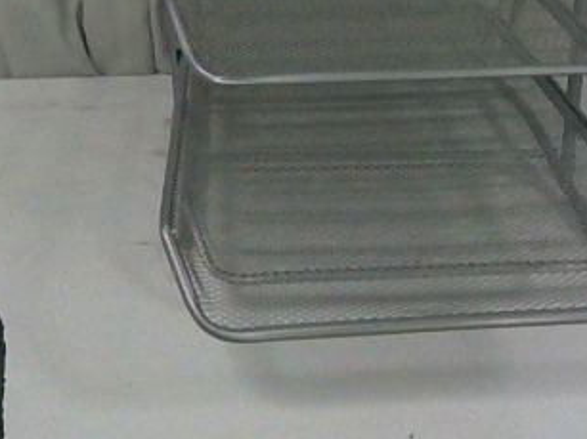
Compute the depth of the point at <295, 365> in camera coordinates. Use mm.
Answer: 451mm.
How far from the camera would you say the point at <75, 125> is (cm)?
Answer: 65.6cm.
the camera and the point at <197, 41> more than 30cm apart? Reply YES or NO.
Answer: YES.
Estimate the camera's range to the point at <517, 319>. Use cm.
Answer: 33.4cm.
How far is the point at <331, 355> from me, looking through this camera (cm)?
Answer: 45.9cm.
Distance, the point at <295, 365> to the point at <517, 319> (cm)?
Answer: 15.5cm.
